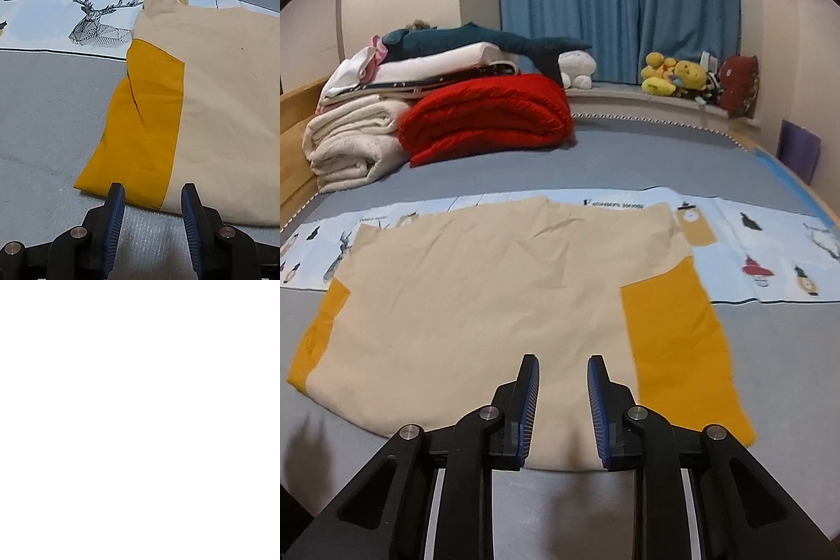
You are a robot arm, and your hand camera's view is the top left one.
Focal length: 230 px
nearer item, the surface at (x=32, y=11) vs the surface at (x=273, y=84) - The surface at (x=273, y=84).
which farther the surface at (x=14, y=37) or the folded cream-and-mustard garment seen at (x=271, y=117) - The surface at (x=14, y=37).
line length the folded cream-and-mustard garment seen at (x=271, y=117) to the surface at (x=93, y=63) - 27 centimeters.
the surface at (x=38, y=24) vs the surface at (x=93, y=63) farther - The surface at (x=38, y=24).
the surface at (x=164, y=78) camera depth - 26 centimeters.
